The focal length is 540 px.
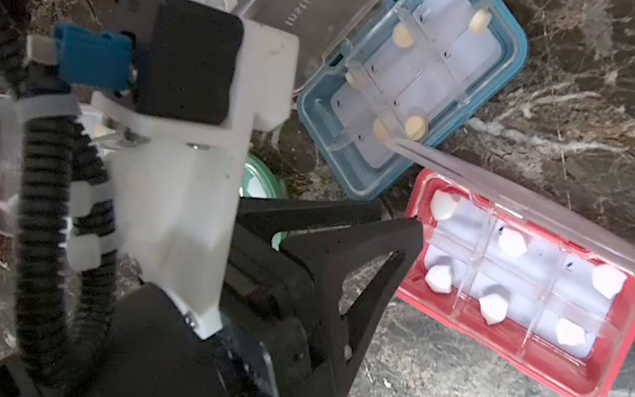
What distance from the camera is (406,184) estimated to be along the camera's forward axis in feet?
0.911

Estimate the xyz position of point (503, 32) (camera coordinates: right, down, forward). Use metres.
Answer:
(0.084, -0.069, 0.225)

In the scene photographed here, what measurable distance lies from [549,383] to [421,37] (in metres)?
0.162

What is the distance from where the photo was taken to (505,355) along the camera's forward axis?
239 millimetres

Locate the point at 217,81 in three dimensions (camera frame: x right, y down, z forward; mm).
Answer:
(-24, -29, 148)

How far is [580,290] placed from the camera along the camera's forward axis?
22.7 centimetres

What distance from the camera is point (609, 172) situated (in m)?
0.217

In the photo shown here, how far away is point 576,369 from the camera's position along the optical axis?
22.8cm

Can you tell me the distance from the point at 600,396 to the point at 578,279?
4.7 cm

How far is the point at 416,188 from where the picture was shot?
0.258 m

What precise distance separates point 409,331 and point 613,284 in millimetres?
111

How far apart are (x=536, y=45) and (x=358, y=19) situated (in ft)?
0.287

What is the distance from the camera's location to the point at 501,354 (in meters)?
0.240

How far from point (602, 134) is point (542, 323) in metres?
0.086

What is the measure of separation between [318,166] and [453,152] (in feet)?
0.269

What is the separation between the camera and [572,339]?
8.97 inches

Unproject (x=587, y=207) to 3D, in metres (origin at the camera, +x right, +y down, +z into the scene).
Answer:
(0.124, 0.004, 0.225)

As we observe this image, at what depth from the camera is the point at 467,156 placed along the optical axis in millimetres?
257
